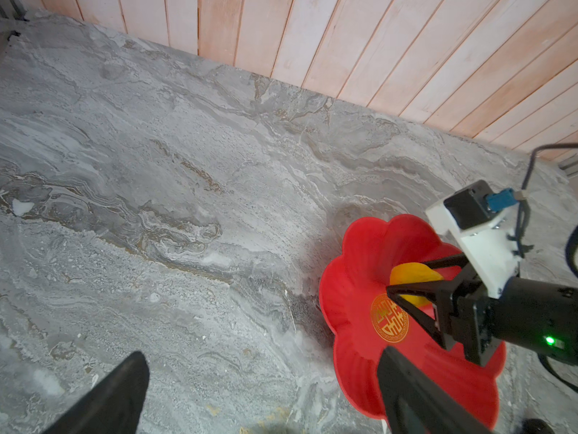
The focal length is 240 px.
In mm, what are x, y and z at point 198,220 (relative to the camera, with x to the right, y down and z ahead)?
(-121, 5, 309)

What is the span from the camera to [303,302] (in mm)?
317

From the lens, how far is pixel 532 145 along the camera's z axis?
646 millimetres

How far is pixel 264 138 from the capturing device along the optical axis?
39.4 centimetres

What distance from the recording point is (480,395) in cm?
30.9

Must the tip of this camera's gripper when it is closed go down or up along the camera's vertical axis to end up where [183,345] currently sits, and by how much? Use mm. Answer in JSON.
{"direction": "down", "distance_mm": 80}

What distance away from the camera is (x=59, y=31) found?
1.115 feet

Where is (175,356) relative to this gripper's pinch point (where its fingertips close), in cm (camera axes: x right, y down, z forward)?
(-11.2, 8.8, 15.6)

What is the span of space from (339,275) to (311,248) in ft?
0.18

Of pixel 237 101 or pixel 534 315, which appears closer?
pixel 534 315

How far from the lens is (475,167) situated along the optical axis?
0.55m

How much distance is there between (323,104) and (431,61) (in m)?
0.20

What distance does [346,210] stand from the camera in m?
0.40

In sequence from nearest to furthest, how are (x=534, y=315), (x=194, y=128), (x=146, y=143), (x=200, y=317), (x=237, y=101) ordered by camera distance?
(x=534, y=315) → (x=200, y=317) → (x=146, y=143) → (x=194, y=128) → (x=237, y=101)

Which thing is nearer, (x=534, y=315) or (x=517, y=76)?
(x=534, y=315)

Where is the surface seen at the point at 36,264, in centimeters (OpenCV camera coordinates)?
(-27.3, 4.7, 23.1)

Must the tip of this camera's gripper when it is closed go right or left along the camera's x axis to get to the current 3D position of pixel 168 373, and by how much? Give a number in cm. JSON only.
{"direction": "left", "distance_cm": 11.6}

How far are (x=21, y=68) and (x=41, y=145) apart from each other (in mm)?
125

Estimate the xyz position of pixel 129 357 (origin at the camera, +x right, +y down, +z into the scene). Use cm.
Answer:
(-5.8, 4.7, 8.0)

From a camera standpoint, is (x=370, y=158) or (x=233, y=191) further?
(x=370, y=158)

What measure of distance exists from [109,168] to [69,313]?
0.547ft

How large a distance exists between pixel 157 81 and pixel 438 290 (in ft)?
1.49

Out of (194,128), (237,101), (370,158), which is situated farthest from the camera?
(370,158)

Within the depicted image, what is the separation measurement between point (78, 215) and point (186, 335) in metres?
0.18

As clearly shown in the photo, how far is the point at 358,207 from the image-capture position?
1.332 feet

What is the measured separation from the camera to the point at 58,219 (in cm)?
25.3

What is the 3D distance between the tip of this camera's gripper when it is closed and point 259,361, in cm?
21.1
